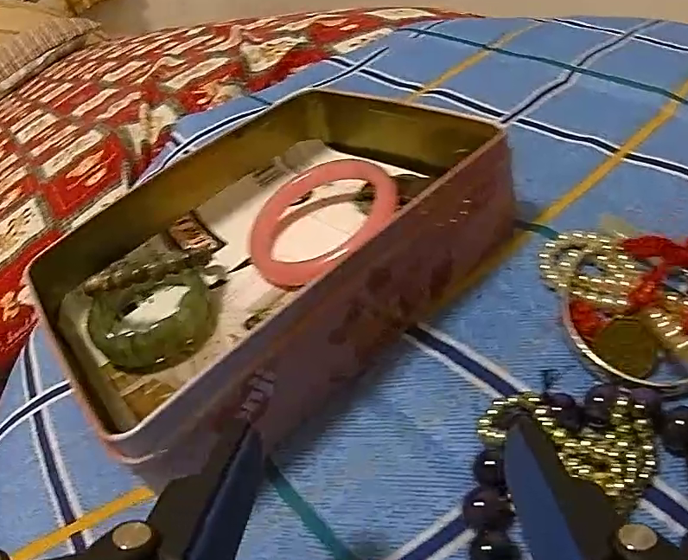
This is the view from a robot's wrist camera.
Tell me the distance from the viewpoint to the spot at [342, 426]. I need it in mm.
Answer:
182 mm
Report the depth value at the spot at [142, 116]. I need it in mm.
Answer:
479 mm
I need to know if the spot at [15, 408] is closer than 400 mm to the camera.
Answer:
yes
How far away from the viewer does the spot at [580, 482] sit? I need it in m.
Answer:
0.085 m
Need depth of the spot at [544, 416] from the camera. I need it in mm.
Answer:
150 mm
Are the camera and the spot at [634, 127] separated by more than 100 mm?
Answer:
yes
